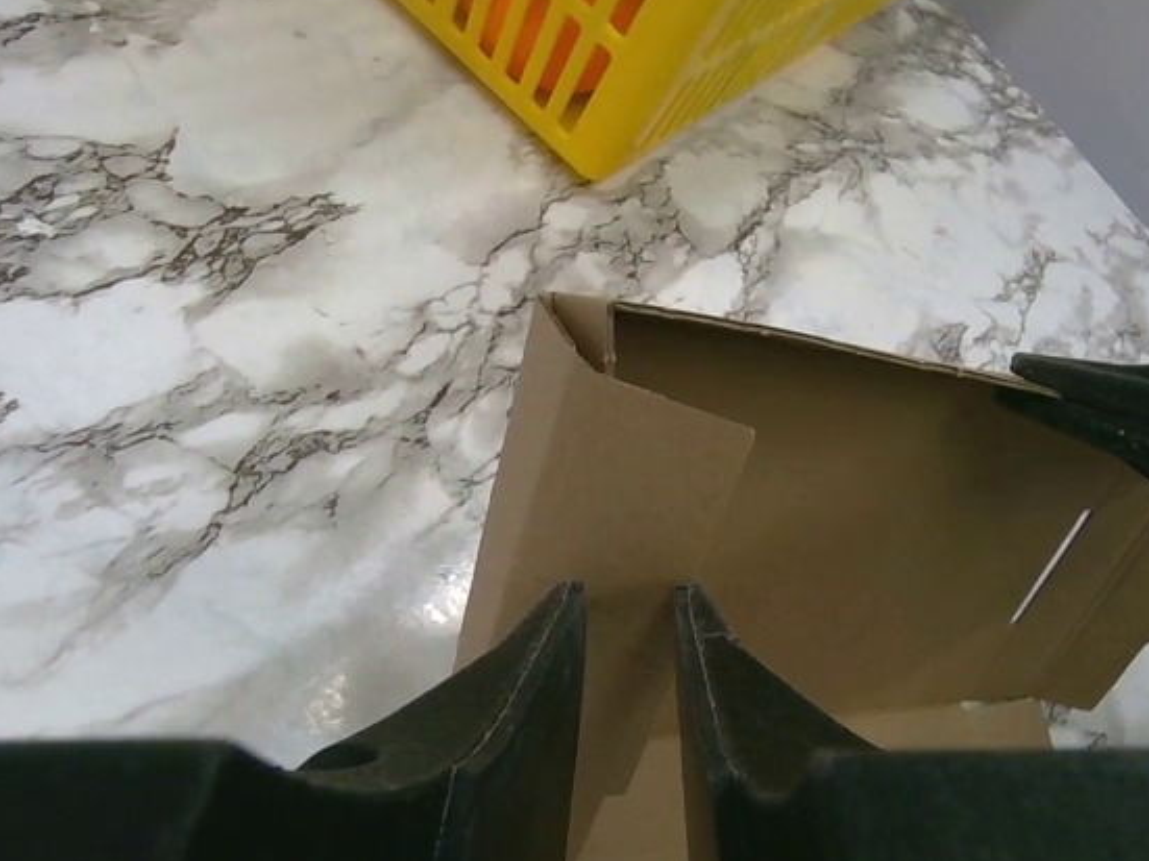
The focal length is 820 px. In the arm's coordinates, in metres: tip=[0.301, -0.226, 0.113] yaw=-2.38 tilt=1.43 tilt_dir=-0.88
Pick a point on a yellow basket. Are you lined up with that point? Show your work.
Yellow basket: at (607, 71)
Where the gripper would land if it went straight down: (627, 602)
Error right in the picture ≈ 0.003 m
Error up in the picture ≈ 0.214 m
Picture right, in the arm's axes = (cos(yaw), sin(yaw)) = (cos(-2.38), sin(-2.38)) = (-0.724, -0.690)
Picture up, in the arm's axes = (-sin(yaw), cos(yaw)) = (0.690, -0.724)
Move = error right · picture right + error up · picture up = 0.003 · (-0.724, -0.690) + 0.214 · (0.690, -0.724) = (0.145, -0.157) m
Goal = tip + move = (0.301, -0.226) + (0.145, -0.157) = (0.446, -0.383) m
Distance to move = √(0.145² + (-0.157)²) = 0.214 m
Lined up (within 0.02 m)? 0.214 ≥ 0.02, so no
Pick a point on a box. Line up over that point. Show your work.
Box: at (910, 547)
Where the gripper would land if it went straight down: (627, 602)
Error right in the picture ≈ 0.106 m
Error up in the picture ≈ 0.051 m
Picture right, in the arm's axes = (cos(yaw), sin(yaw)) = (cos(-2.38), sin(-2.38)) = (-0.724, -0.690)
Picture up, in the arm's axes = (-sin(yaw), cos(yaw)) = (0.690, -0.724)
Move = error right · picture right + error up · picture up = 0.106 · (-0.724, -0.690) + 0.051 · (0.690, -0.724) = (-0.042, -0.110) m
Goal = tip + move = (0.301, -0.226) + (-0.042, -0.110) = (0.259, -0.336) m
Distance to move = √((-0.042)² + (-0.110)²) = 0.118 m
Lined up to begin with (within 0.02 m)? 0.118 ≥ 0.02, so no
